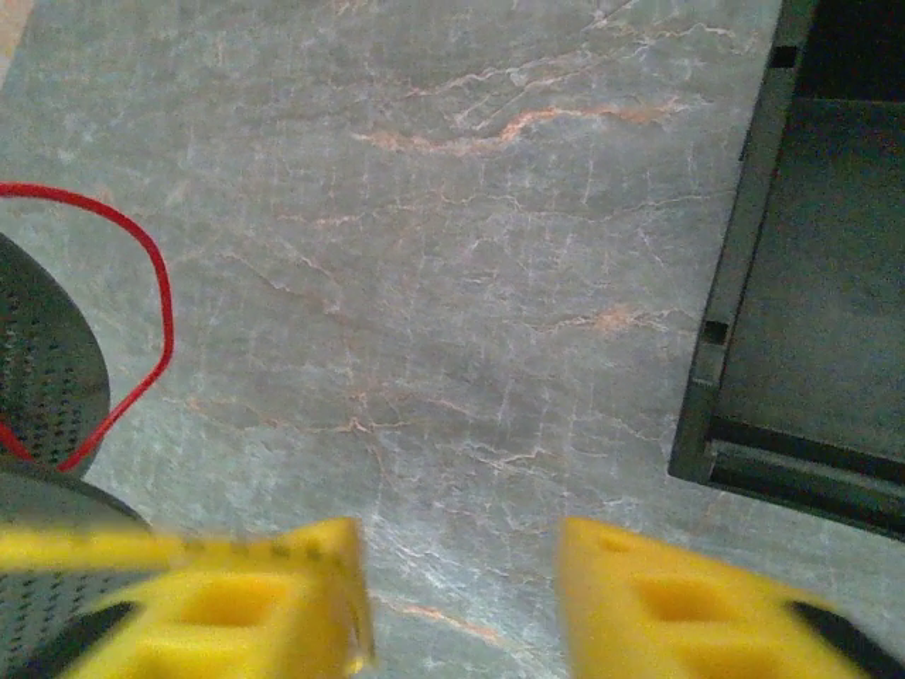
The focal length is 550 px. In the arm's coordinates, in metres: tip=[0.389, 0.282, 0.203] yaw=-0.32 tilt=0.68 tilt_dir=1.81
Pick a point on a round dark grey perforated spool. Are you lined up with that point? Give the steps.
Round dark grey perforated spool: at (54, 382)
Where the gripper would land if lowered straight down: (609, 449)
Error right in the picture ≈ -0.113 m
Error up in the picture ≈ 0.028 m
Picture right, in the arm's axes = (cos(yaw), sin(yaw)) = (cos(-0.32), sin(-0.32)) = (0.949, -0.315)
Picture up, in the arm's axes = (-sin(yaw), cos(yaw)) = (0.315, 0.949)
Move = error right * picture right + error up * picture up = -0.113 * (0.949, -0.315) + 0.028 * (0.315, 0.949) = (-0.098, 0.062) m
Target = tip + move = (0.389, 0.282) + (-0.098, 0.062) = (0.291, 0.344) m
Length of the move = sqrt((-0.098)^2 + 0.062^2) = 0.116 m
Lined up (within 0.02 m)? 0.116 >= 0.02, so no
